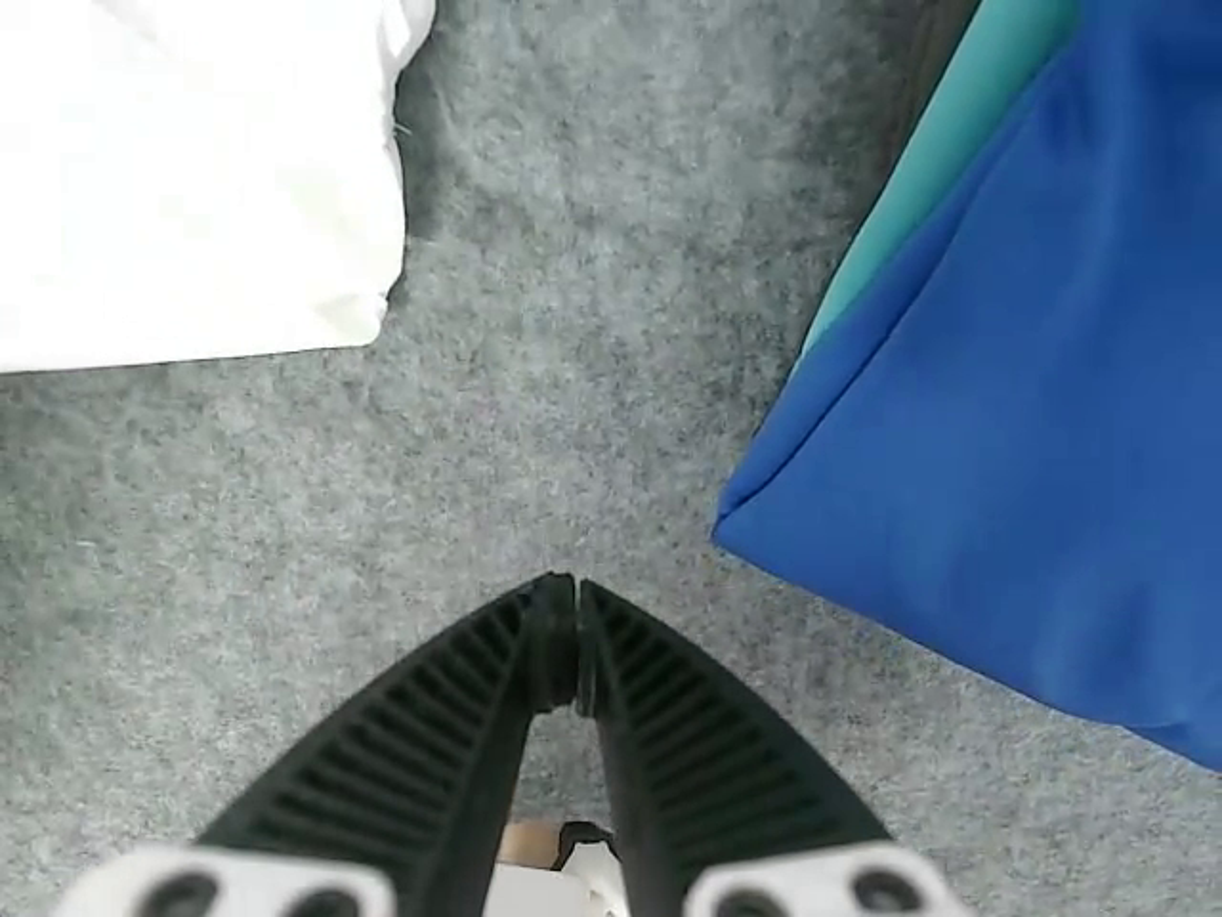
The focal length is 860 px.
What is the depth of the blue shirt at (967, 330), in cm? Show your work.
Physical size ≈ 12.6 cm
Edges: (967, 37), (967, 667)
Apparent size = 667 − 37 = 630 px
Depth = focal length × physical size ÷ apparent size = 860 × 12.6 ÷ 630 = 17.2 cm
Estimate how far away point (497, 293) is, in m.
0.22
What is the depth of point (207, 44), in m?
0.20
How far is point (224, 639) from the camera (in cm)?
25.2
